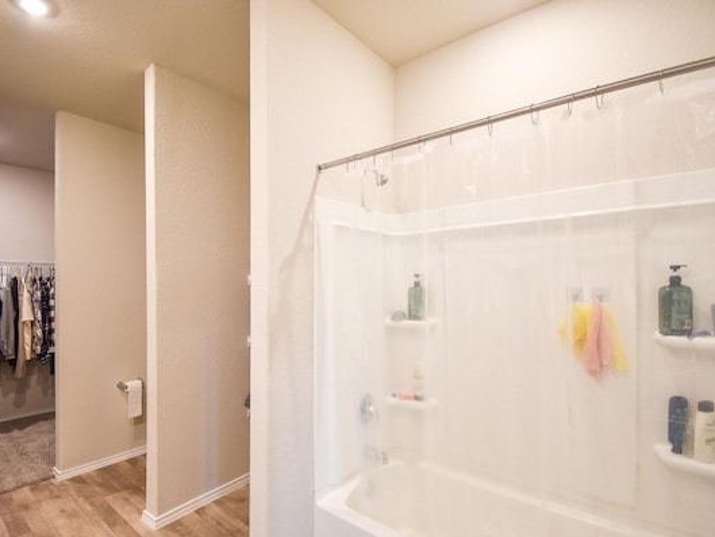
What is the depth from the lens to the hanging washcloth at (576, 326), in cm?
127.3
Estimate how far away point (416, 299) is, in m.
1.594
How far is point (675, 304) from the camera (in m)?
1.206
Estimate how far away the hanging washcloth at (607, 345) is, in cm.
126.6
